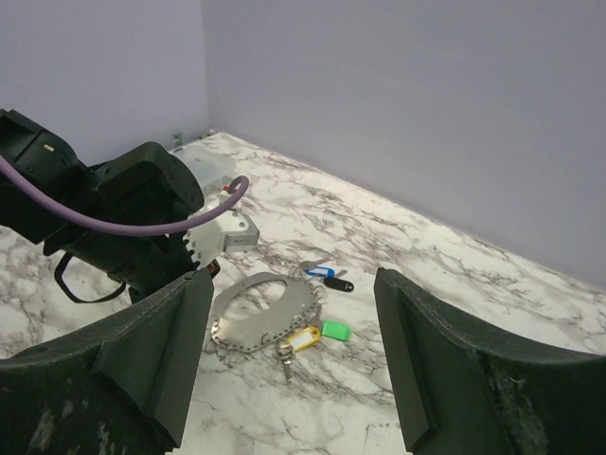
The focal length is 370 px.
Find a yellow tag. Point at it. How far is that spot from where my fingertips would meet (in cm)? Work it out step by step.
Where the fingertips would meet: at (291, 279), depth ≈ 14.9 cm
Yellow tag: at (308, 336), depth ≈ 50.3 cm
Forward = object depth - fingertip depth = 50.3 - 14.9 = 35.4 cm
Right of the fingertips ≈ 0.9 cm
Down from the fingertips ≈ 12.5 cm
Distance = √(forward² + right² + down²) = √(35.4² + 0.9² + 12.5²) = 37.6 cm
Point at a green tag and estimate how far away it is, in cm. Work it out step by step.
Location: (337, 331)
Opposite edges: (322, 327), (351, 334)
Apparent span = √((351 - 322)² + (334 - 327)²) = 30 px
True span ≈ 4.0 cm
Depth = focal length × true span / apparent span = 370 × 4.0 / 30 = 49.3 cm
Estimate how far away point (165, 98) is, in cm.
90.3
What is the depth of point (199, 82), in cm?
96.7
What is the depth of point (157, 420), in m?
0.097
